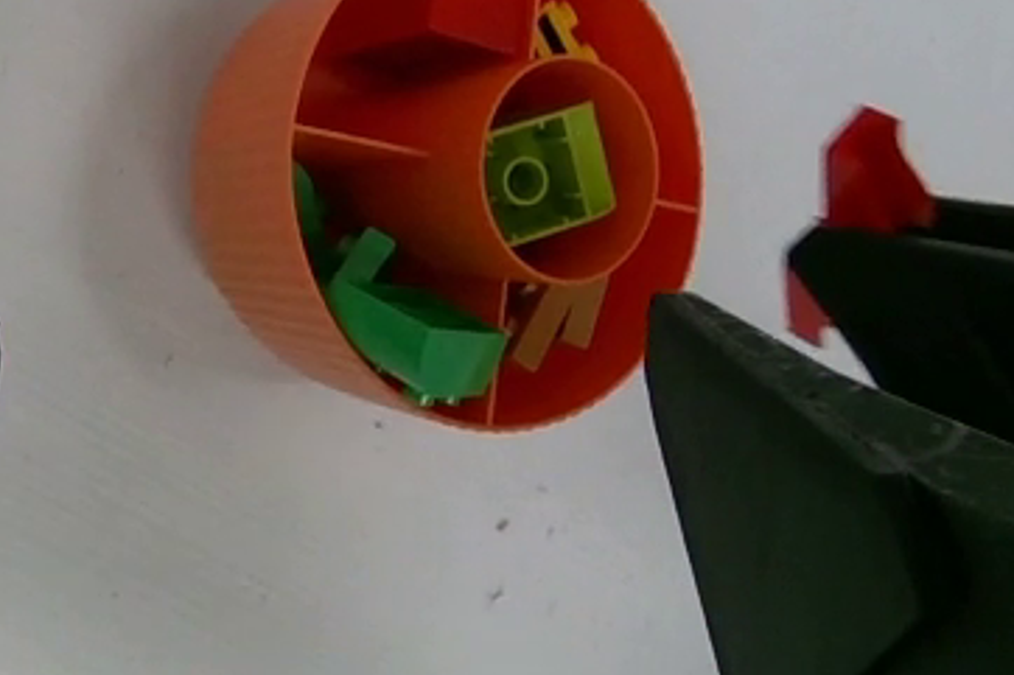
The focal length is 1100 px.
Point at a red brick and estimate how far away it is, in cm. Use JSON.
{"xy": [474, 12], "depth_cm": 31.0}
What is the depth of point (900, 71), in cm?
55.2
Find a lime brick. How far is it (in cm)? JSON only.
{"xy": [550, 169], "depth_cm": 30.3}
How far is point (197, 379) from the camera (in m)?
0.37
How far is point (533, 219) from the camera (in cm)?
30.0
